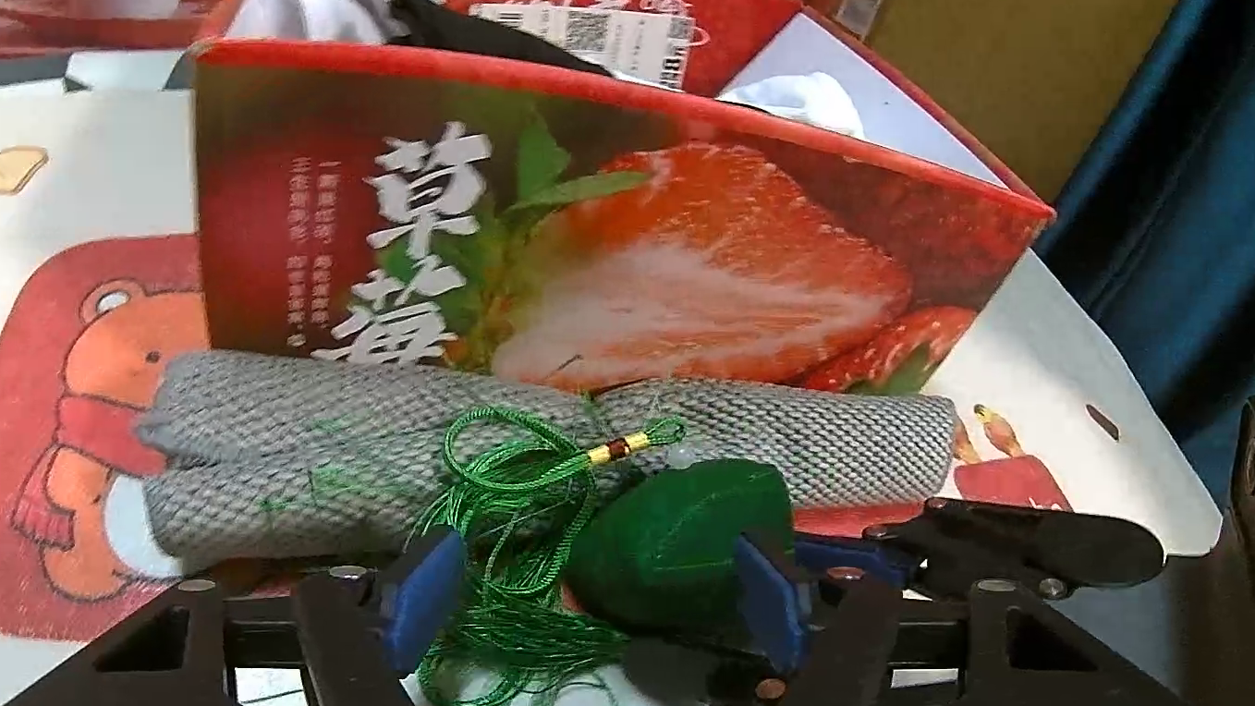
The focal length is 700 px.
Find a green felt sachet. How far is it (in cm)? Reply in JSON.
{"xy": [655, 560], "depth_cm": 17.4}
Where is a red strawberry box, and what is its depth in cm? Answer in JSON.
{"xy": [573, 230], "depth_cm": 18.7}
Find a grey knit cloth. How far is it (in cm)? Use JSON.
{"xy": [286, 456], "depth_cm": 16.7}
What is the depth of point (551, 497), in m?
0.194
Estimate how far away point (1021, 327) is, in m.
0.451
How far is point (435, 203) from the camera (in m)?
0.169
